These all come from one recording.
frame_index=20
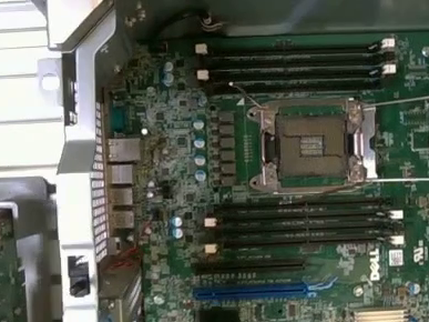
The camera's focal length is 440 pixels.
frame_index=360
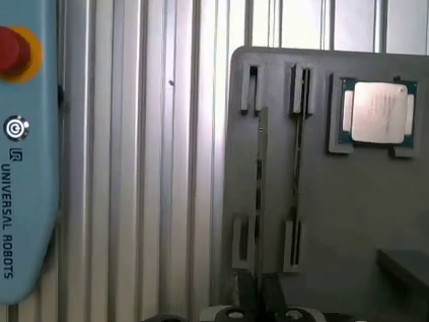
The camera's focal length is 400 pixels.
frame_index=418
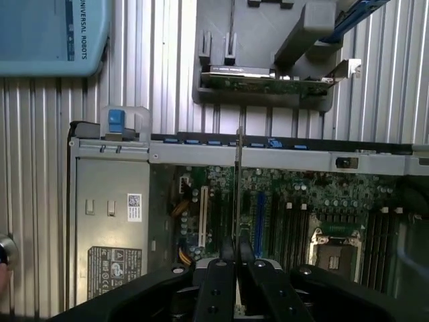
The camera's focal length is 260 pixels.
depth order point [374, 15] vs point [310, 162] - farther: Point [374, 15].
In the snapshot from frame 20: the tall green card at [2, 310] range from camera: 30.5 centimeters.
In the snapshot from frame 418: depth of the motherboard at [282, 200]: 38.4 centimeters.
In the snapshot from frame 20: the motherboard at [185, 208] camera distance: 35.5 centimeters.
